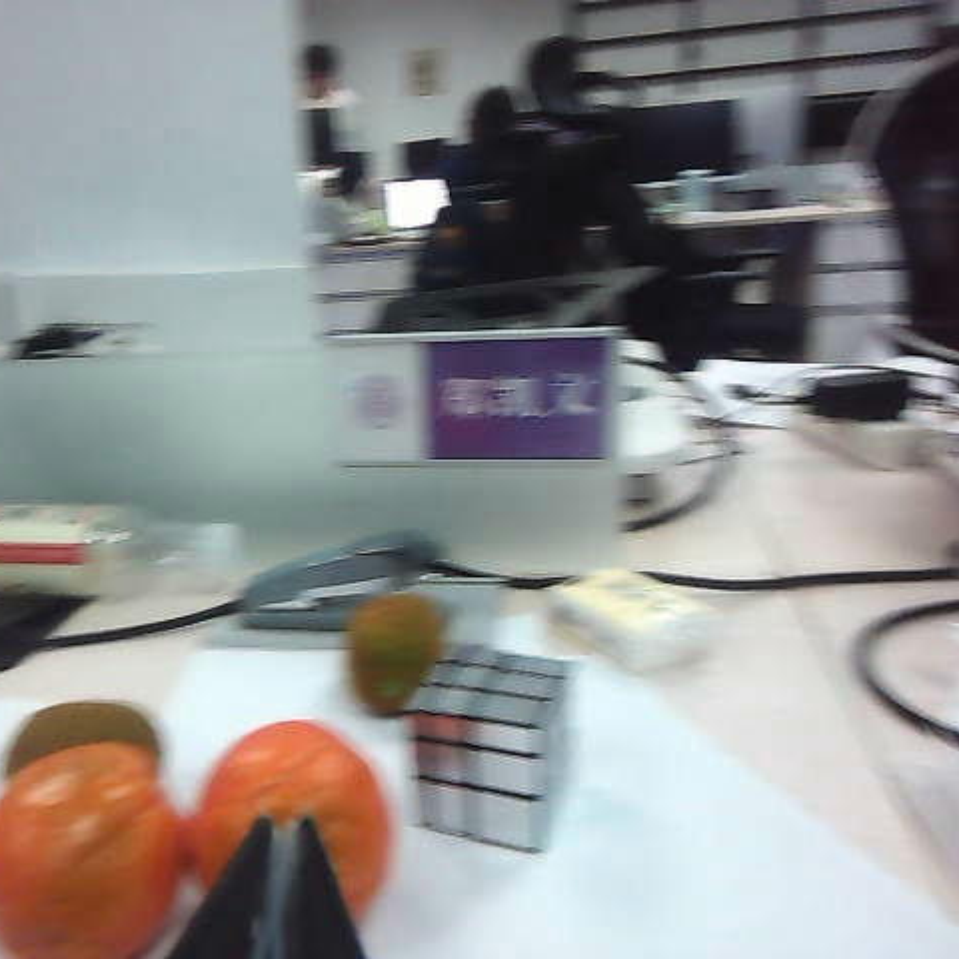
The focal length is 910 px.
Q1. Report the distance the silver cube lies ahead of the fingertips along the gripper's heading. In cm, please.
A1. 19.3 cm.

Q2. The silver cube right of the gripper? (Y/N)
A2. Y.

